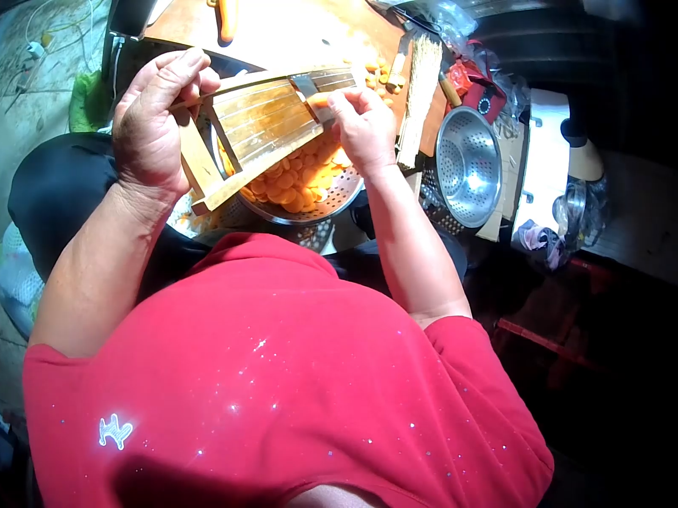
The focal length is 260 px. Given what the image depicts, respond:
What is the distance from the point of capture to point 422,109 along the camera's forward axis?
508mm

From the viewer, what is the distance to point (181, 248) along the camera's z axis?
273mm

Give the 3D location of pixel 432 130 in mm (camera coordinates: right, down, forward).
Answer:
(252, -320, 602)

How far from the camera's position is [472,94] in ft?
2.061

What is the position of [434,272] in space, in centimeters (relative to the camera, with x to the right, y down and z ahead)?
(11.4, 2.3, 29.7)

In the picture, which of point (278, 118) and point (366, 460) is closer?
point (366, 460)

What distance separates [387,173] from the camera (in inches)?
11.63

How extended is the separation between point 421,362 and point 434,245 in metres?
0.157

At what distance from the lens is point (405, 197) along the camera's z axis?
0.965ft

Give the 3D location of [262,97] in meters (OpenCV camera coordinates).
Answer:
(-0.075, -0.158, 0.221)

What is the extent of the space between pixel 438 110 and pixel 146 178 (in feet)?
2.276

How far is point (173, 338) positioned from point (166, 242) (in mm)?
158

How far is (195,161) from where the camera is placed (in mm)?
170

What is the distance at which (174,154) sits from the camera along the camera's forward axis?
14.1 centimetres

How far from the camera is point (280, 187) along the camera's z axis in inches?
19.00

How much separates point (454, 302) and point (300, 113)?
0.983ft

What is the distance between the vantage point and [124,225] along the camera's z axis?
0.138 m

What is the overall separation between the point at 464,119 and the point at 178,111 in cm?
82.2

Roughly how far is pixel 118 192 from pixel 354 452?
9.08 inches
